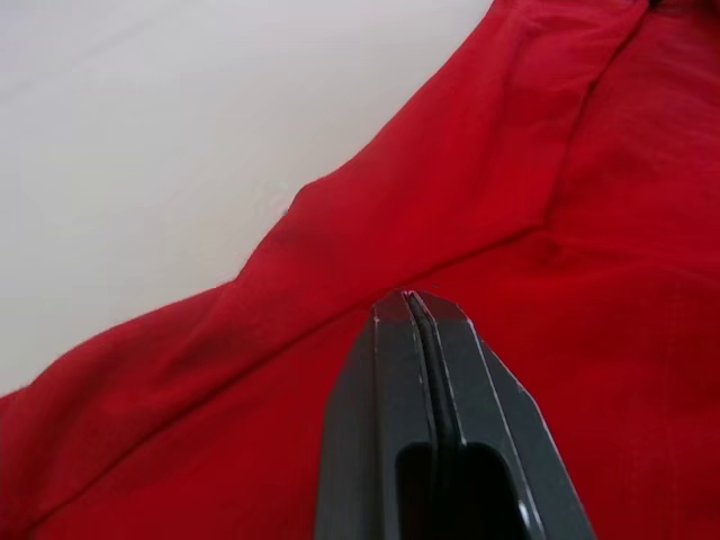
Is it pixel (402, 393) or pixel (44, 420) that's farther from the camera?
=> pixel (44, 420)
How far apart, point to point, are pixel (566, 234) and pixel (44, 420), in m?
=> 0.13
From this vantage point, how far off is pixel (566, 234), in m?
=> 0.12
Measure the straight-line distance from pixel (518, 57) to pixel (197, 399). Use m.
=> 0.17
